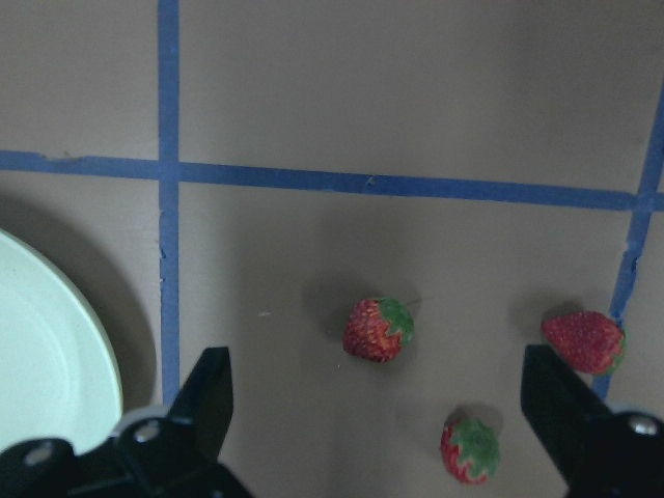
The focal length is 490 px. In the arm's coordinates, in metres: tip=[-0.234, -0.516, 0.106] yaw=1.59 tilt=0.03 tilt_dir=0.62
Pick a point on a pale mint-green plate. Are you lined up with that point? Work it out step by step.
Pale mint-green plate: at (60, 391)
Going straight down, the gripper lands at: (363, 278)
Gap right in the image ≈ -0.167 m
Gap up in the image ≈ -0.060 m
Image right, in the arm's axes = (cos(yaw), sin(yaw)) = (cos(1.59), sin(1.59)) = (-0.019, 1.000)
Image up, in the arm's axes = (-sin(yaw), cos(yaw)) = (-1.000, -0.019)
Move = gap right · image right + gap up · image up = -0.167 · (-0.019, 1.000) + (-0.060) · (-1.000, -0.019) = (0.063, -0.166) m
Goal = tip + move = (-0.234, -0.516) + (0.063, -0.166) = (-0.171, -0.682) m
Distance to move = √(0.063² + (-0.166)²) = 0.178 m
Lined up (within 0.02 m)? 0.178 ≥ 0.02, so no
